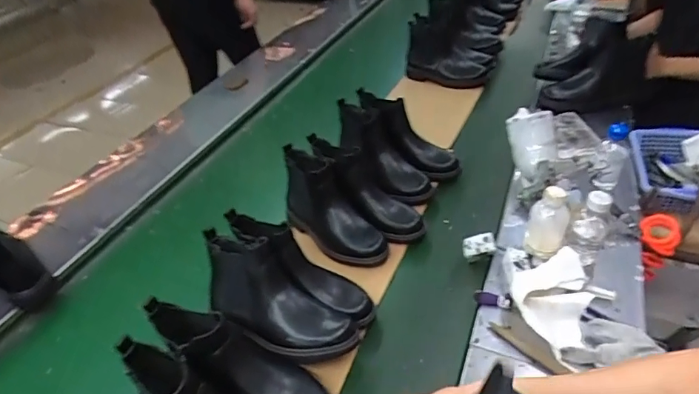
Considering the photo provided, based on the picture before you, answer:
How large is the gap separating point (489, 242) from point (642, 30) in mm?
1053

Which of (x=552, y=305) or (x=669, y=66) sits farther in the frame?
(x=669, y=66)

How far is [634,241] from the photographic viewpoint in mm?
844

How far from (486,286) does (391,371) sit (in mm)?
216

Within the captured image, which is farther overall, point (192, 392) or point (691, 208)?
point (691, 208)

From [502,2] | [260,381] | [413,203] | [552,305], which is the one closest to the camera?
[260,381]

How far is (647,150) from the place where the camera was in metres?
1.046

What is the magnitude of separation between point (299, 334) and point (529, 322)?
1.146 feet

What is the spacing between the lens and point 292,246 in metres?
0.725

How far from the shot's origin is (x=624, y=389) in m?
0.378

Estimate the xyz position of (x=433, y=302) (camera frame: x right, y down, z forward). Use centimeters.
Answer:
(14.2, 17.8, 77.4)

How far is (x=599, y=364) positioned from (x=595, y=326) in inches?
2.14

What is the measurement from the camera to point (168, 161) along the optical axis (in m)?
1.162

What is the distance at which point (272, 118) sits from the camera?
53.30 inches

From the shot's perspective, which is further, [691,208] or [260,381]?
[691,208]

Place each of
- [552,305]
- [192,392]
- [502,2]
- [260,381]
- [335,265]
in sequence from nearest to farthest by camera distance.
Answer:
1. [192,392]
2. [260,381]
3. [552,305]
4. [335,265]
5. [502,2]

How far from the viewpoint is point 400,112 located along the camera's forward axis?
3.331 feet

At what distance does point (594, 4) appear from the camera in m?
1.852

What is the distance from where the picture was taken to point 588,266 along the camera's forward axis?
2.539ft

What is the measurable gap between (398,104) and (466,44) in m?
0.617

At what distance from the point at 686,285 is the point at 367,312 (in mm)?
948

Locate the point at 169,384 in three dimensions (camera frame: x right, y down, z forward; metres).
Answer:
(-0.231, 0.240, 0.588)

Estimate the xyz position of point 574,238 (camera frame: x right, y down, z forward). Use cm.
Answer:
(38.7, 7.1, 78.9)
